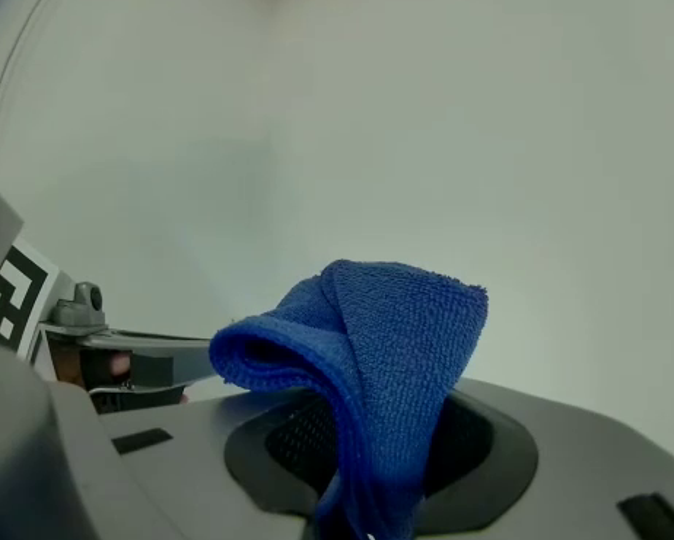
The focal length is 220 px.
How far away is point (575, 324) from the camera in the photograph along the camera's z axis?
9.25 inches

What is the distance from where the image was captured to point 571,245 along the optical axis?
233mm

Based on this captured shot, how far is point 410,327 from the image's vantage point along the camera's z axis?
0.064 metres

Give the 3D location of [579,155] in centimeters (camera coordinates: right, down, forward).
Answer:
(40.2, -20.2, 20.7)

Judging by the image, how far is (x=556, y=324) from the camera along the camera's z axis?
0.252 metres

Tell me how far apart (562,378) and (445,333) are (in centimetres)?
45.0

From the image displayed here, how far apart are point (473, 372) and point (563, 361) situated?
6.82 inches

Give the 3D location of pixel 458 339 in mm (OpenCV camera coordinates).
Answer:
(37, 22, 60)

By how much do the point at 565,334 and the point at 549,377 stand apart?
0.086 metres

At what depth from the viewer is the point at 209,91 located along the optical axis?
590 millimetres

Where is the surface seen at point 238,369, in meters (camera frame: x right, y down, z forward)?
(-0.035, 0.034, 0.072)

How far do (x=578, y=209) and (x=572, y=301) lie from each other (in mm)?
160

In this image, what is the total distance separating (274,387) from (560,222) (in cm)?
43.5

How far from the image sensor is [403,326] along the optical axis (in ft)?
0.211

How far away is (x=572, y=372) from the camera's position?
238 millimetres

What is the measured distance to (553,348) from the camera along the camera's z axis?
0.255 meters

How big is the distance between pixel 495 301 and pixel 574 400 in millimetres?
281

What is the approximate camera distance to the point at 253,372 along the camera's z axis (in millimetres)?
71
